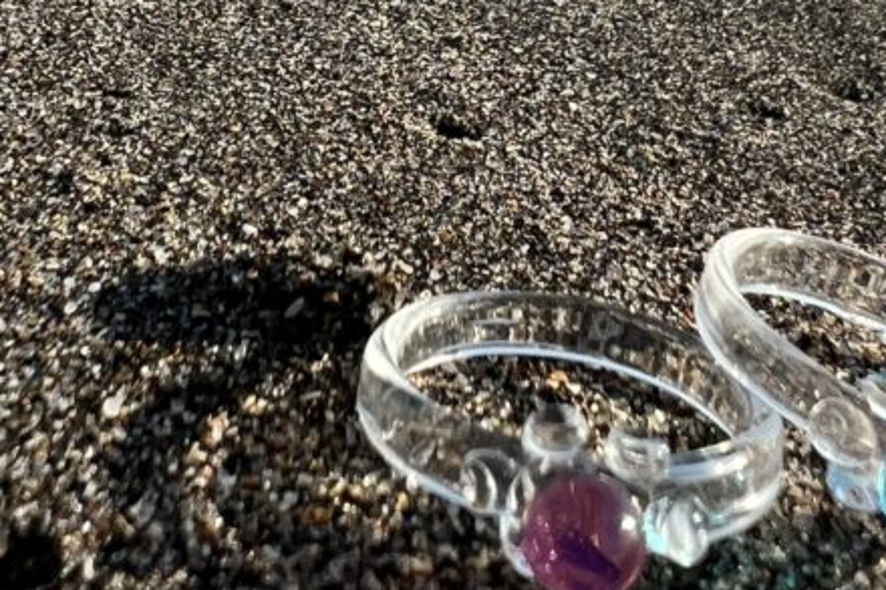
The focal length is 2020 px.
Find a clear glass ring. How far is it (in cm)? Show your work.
Location: (552, 446)
Endpoints: (363, 361), (768, 506)
Size in pixels = √((768 − 363)² + (506 − 361)²) = 430 px
Real size ≈ 2.1 cm
Depth = focal length × real size ÷ size in pixels = 2020 × 2.1 ÷ 430 = 9.9 cm
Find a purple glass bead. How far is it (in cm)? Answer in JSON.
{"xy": [582, 536], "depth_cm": 9.5}
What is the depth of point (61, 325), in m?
0.118
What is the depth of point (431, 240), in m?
0.129
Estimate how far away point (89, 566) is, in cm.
9.9
